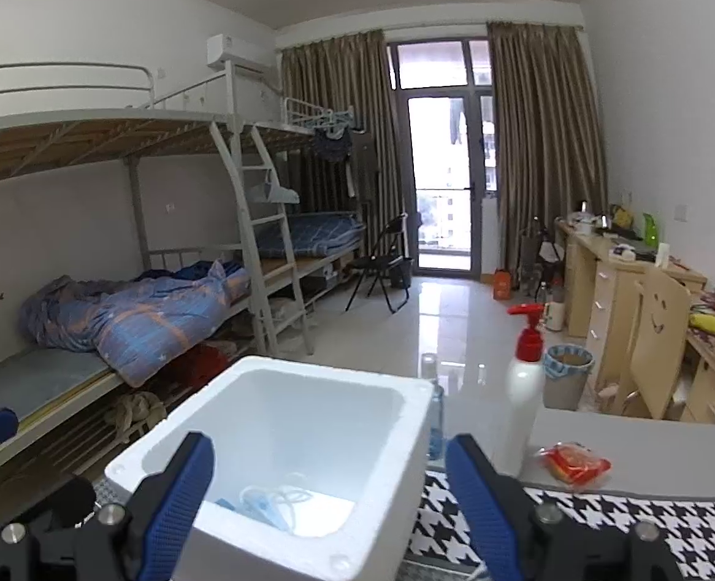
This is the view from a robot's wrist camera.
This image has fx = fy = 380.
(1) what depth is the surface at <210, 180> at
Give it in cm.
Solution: Around 307.2cm.
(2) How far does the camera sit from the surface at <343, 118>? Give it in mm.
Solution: 3246mm, roughly.
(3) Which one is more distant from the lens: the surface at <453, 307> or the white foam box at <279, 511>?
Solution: Looks like the surface at <453, 307>.
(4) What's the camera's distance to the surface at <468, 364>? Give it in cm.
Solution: Roughly 217.3cm.
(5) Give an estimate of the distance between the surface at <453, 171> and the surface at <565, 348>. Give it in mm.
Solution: Estimated: 2607mm.
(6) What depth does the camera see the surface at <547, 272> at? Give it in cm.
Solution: The depth is 286.6cm.
